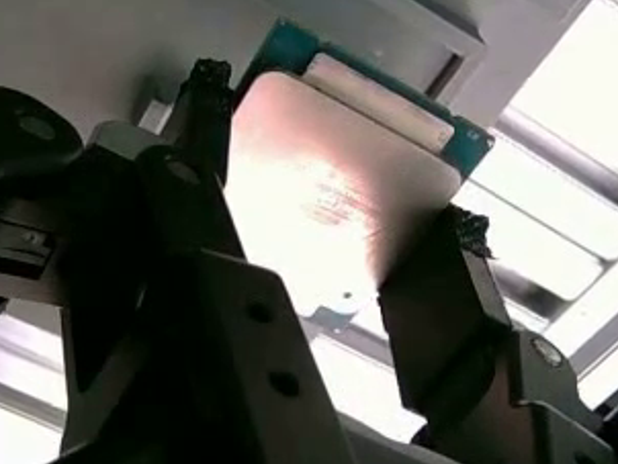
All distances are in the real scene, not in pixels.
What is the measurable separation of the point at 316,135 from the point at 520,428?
6.0 centimetres

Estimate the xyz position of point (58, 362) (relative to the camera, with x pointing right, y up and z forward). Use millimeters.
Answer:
(-78, -41, 249)

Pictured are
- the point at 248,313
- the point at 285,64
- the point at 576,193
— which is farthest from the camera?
the point at 576,193

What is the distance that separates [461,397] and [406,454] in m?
0.039

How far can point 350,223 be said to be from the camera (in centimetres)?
14.8

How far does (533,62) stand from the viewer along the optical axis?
0.192 m

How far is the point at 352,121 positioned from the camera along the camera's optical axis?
5.40 inches

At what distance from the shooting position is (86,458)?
0.234 ft

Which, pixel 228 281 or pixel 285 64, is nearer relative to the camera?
pixel 228 281

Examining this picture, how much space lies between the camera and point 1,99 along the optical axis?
0.343ft

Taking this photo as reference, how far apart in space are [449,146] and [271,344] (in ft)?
0.233

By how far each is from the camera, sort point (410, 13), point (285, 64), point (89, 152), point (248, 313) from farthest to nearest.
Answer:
point (410, 13) → point (285, 64) → point (89, 152) → point (248, 313)

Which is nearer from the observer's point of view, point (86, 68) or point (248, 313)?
point (248, 313)

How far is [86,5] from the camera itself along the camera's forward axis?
0.590ft

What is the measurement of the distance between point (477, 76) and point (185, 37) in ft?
0.225

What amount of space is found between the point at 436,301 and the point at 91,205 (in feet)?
0.209

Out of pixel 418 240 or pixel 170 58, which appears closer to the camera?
pixel 418 240

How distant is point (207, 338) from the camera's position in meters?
0.080

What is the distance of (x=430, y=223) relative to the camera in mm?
149

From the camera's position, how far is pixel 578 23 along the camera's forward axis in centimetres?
19.4

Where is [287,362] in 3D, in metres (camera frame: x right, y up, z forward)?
(-0.002, -0.013, 0.081)

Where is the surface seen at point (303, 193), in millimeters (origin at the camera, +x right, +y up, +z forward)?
(-1, 7, 144)
